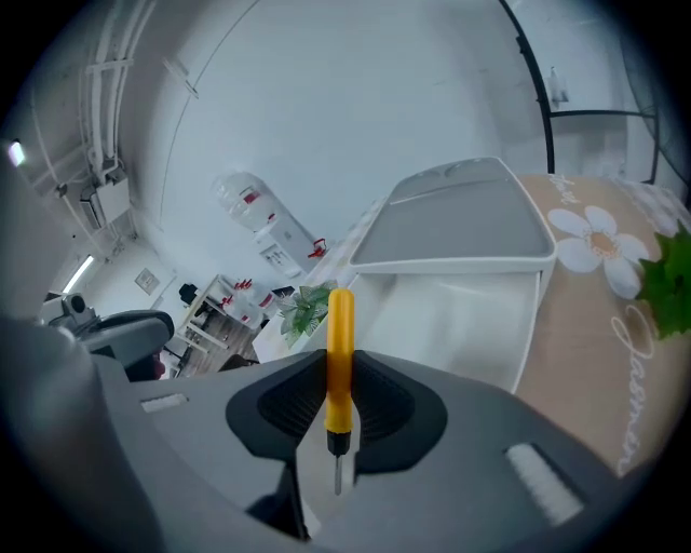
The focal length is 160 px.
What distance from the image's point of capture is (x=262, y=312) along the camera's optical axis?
2005 mm

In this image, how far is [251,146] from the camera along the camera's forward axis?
81.5 cm

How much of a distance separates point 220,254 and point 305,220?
1.485 m

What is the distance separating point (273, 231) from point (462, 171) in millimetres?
1080

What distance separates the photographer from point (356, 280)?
7.42 inches

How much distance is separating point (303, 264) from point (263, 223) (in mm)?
417

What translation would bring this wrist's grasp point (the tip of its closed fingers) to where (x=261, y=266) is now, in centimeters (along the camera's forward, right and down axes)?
(166.9, -97.3, -13.8)

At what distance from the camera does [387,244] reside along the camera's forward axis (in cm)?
17.4

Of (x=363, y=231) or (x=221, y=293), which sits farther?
(x=221, y=293)

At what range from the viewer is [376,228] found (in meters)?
0.216

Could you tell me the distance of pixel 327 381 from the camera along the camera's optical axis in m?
0.098

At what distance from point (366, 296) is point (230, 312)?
87.07 inches

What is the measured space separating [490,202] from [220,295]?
3.702 m

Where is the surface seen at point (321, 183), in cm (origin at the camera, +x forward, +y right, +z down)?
(94.1, -15.6, -56.7)

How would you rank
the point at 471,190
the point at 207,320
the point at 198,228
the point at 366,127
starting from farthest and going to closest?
the point at 207,320 > the point at 198,228 > the point at 366,127 > the point at 471,190

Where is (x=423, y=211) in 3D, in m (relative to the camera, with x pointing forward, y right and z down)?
(0.175, 0.092, -0.074)

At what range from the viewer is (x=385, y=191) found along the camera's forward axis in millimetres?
888

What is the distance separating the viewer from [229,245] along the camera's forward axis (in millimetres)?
1639

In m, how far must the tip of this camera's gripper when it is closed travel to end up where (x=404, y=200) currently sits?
0.220

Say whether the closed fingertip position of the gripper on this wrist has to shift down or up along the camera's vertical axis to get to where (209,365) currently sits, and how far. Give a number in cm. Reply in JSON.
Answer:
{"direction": "down", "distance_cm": 166.0}

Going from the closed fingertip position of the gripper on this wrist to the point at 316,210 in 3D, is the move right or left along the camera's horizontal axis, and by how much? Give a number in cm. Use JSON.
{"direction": "left", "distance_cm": 19.7}

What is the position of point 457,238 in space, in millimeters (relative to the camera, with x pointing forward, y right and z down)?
(119, 93, -30)

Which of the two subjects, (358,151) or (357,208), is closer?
(358,151)

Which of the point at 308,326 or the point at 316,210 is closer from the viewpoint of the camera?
the point at 308,326

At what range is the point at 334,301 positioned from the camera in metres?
0.110

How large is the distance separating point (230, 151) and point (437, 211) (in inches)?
55.03

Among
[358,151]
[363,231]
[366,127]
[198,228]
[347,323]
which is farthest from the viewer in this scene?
[198,228]
